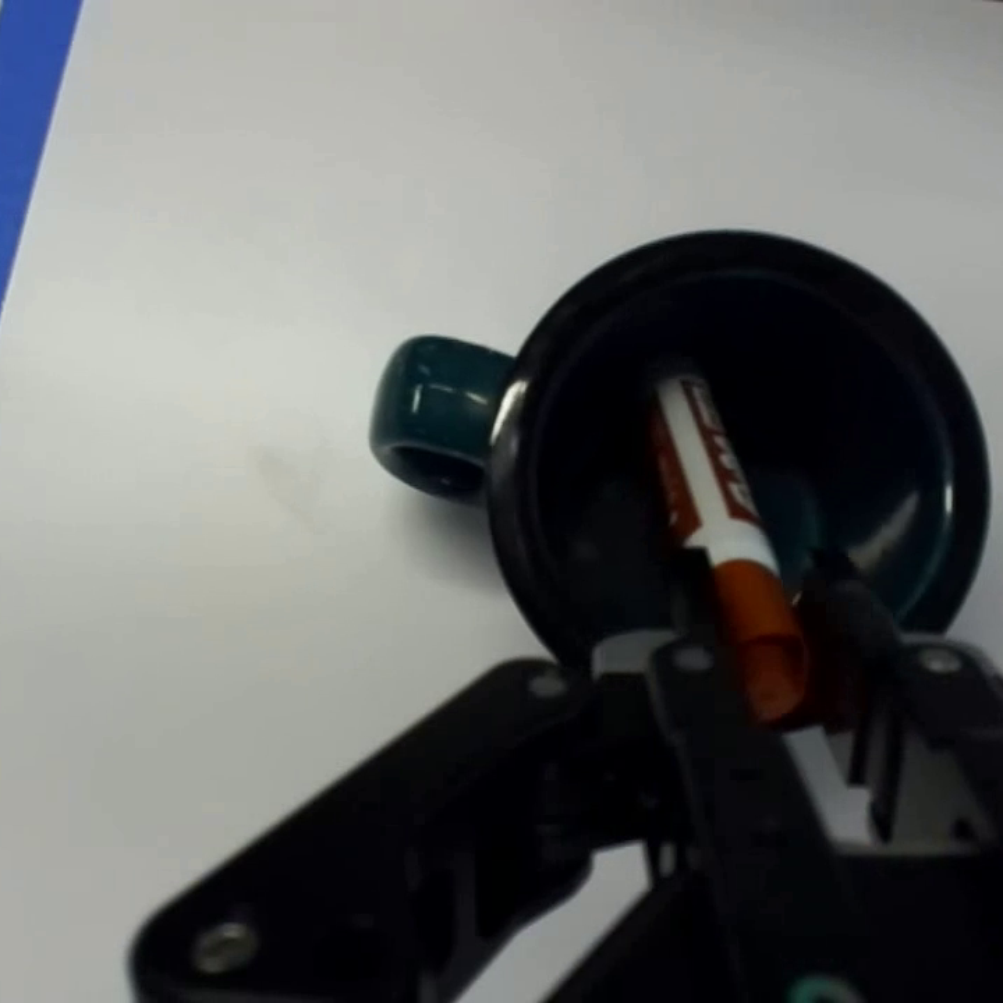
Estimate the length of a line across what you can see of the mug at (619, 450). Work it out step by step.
True span ≈ 14.1 cm
Opposite edges: (391, 473), (976, 416)
Span in the image = √((976 − 391)² + (473 − 416)²) = 588 px
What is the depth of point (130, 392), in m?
0.29
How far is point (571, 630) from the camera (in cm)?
20.0
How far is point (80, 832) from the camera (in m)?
0.27
